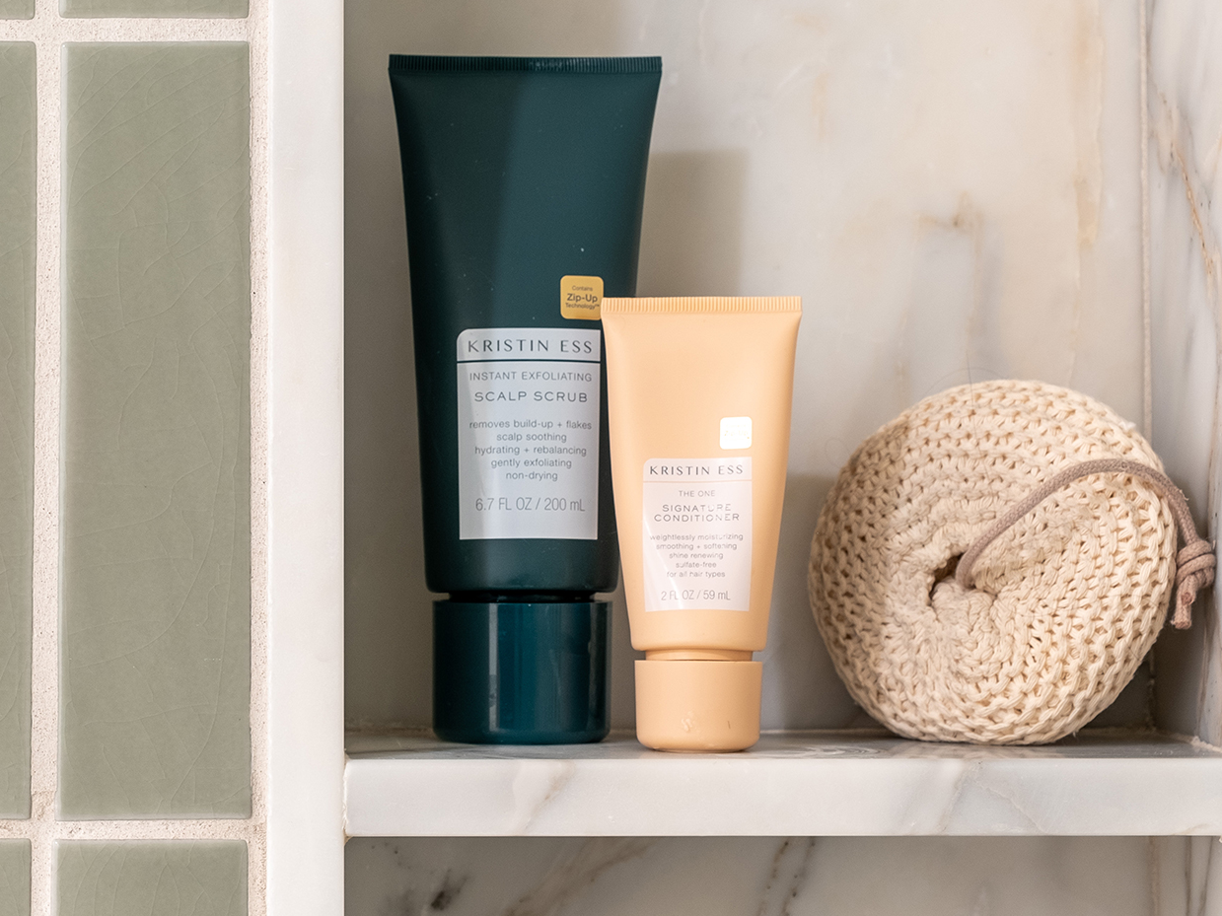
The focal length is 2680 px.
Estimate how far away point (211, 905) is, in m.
0.756
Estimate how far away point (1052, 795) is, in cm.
74.3
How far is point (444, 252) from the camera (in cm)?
79.8
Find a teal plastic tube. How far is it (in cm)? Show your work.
Location: (517, 368)
Edges: (517, 61), (517, 740)
Size in the image = 740 - 61 = 679 px
Real size ~ 20.0 cm
Depth = focal length * real size / size in the image = 2680 * 20.0 / 679 = 78.9 cm
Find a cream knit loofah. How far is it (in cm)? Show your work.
Location: (1019, 585)
Edges: (854, 696), (1138, 434)
Size in the image = sqrt((1138 - 854)**2 + (696 - 434)**2) = 386 px
Real size ~ 11.6 cm
Depth = focal length * real size / size in the image = 2680 * 11.6 / 386 = 80.5 cm
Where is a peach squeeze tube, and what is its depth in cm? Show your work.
Location: (699, 503)
Edges: (699, 299), (699, 747)
Size in the image = 747 - 299 = 448 px
Real size ~ 12.9 cm
Depth = focal length * real size / size in the image = 2680 * 12.9 / 448 = 77.2 cm
